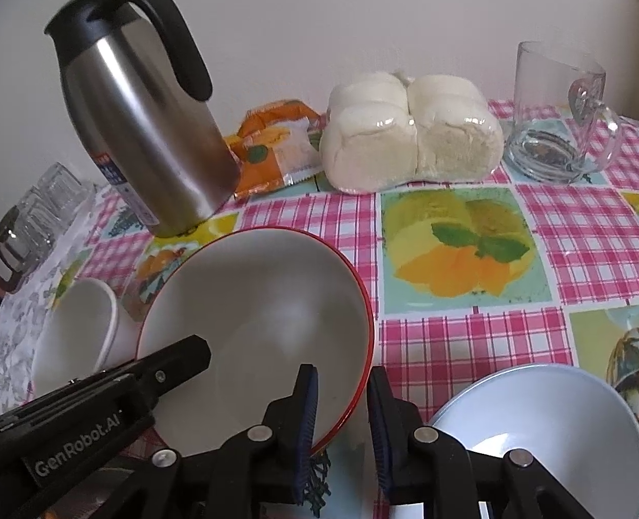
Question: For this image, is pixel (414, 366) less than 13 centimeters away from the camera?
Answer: no

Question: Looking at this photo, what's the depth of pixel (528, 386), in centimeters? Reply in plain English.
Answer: Pixel (528, 386) sits 10.1 centimeters from the camera.

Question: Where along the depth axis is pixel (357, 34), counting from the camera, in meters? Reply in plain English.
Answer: The distance from the camera to pixel (357, 34) is 0.314 meters.

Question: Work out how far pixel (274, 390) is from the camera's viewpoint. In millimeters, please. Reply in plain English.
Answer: In camera coordinates, pixel (274, 390) has a depth of 167 millimeters.

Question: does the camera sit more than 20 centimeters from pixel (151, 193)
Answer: yes

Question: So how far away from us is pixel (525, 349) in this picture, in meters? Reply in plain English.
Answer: The distance from the camera to pixel (525, 349) is 0.151 meters.

